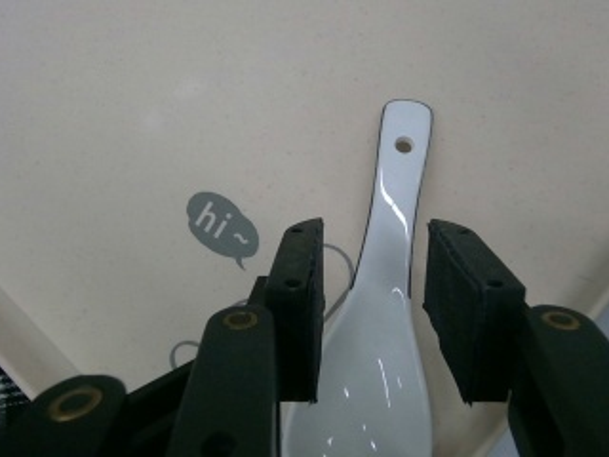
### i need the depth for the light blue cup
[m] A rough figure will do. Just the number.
not in the image

### Is point (141,138) farther from the camera than point (425,157), or is it the other way around?
point (141,138)

### Report the depth value at the white ceramic spoon. [m] A rough figure will do. Just the number.
0.14

